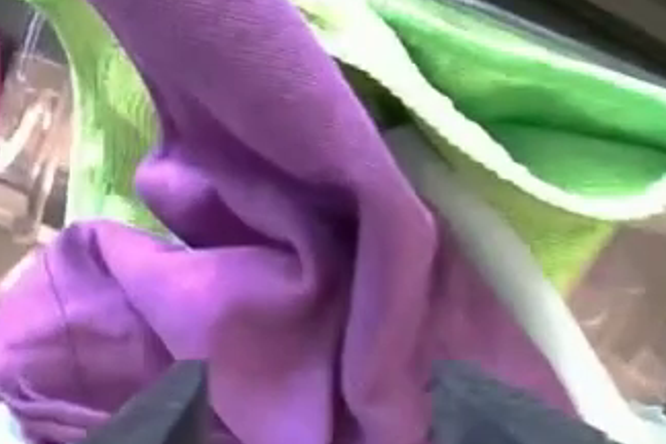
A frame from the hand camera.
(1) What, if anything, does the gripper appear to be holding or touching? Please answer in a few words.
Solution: Apparently the purple fabric
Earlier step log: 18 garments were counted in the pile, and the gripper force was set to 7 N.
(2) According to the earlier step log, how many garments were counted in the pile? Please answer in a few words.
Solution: 18 garments
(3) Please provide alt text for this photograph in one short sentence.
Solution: Crumpled purple and green fabric items lie in a heap, seen close up from a gripper-mounted camera.
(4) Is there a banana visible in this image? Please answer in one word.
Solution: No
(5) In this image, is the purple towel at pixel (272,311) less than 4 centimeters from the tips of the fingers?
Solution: yes
